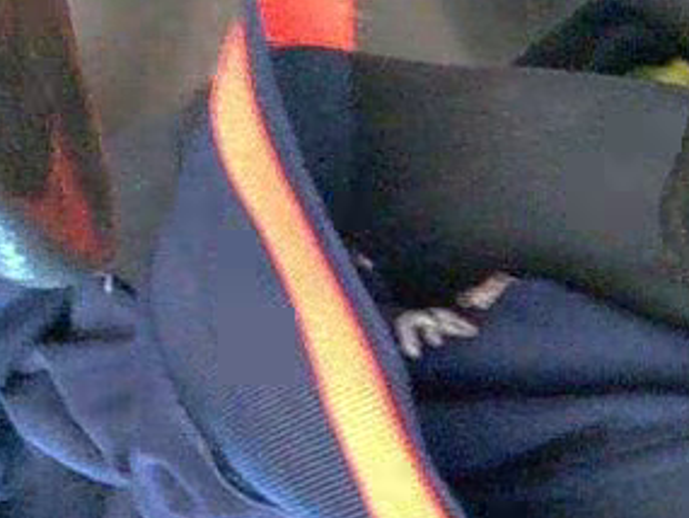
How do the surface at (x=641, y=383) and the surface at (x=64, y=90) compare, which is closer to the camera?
The surface at (x=64, y=90).
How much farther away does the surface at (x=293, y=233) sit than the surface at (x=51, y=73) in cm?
Approx. 5.9 cm.
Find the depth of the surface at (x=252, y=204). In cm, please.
Approx. 15.5 cm.
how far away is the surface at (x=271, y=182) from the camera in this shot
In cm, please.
Approx. 15.1 cm.
